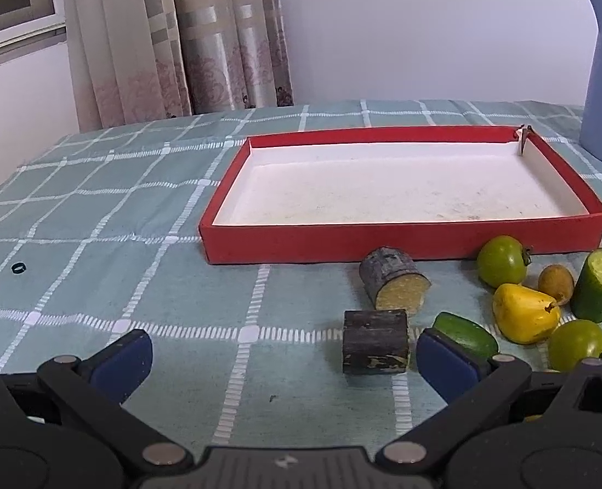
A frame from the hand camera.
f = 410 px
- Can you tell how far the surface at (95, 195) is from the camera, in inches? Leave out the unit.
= 17.2
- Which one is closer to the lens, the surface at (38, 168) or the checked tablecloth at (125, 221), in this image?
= checked tablecloth at (125, 221)
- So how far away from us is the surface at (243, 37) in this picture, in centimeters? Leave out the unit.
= 102.2
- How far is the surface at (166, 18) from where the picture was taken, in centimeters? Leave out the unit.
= 78.2
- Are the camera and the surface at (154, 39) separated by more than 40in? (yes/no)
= No
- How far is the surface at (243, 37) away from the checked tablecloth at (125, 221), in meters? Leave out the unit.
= 0.849
